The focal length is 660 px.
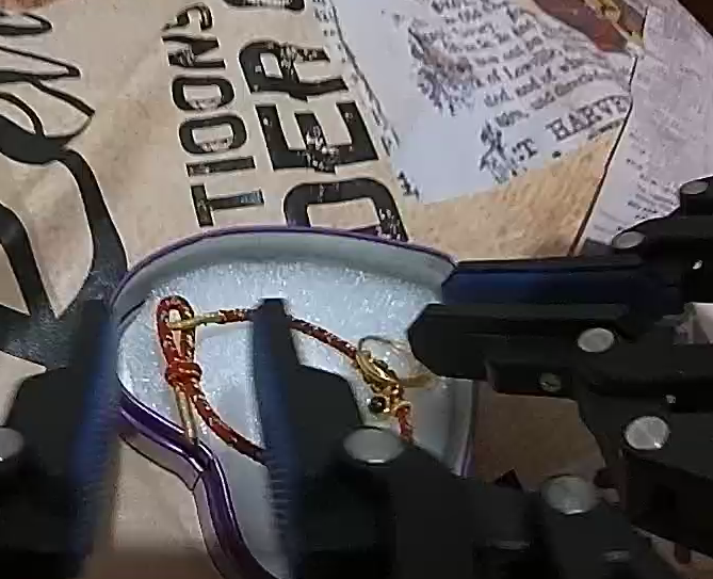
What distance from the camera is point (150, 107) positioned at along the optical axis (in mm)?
211

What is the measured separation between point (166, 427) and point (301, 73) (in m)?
0.157

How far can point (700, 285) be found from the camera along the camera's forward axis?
14.0 cm

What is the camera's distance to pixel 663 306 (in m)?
0.133

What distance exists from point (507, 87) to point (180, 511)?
211 millimetres

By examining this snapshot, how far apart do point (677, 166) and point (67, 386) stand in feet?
0.814

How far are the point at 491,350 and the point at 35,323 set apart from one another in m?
0.124

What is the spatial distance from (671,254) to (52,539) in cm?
13.6

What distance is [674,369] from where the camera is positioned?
0.106 meters

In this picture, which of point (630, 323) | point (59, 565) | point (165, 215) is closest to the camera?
point (59, 565)

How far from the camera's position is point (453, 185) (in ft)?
0.800

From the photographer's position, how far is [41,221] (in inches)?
6.97

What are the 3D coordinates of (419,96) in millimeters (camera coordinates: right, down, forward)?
(27, -76, 257)

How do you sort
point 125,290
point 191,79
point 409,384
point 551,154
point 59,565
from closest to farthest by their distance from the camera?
point 59,565
point 125,290
point 409,384
point 191,79
point 551,154

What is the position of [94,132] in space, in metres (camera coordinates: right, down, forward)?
(-0.084, -0.050, 0.195)

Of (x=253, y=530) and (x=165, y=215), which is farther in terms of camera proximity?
(x=165, y=215)

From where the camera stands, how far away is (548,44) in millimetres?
279

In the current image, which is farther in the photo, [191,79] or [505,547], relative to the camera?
[191,79]

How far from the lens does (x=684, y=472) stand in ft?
0.285

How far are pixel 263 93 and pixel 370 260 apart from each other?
0.085 meters

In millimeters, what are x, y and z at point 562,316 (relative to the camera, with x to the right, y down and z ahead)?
(43, 7, 131)

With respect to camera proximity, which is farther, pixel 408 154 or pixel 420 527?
pixel 408 154

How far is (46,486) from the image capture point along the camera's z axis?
0.075 meters
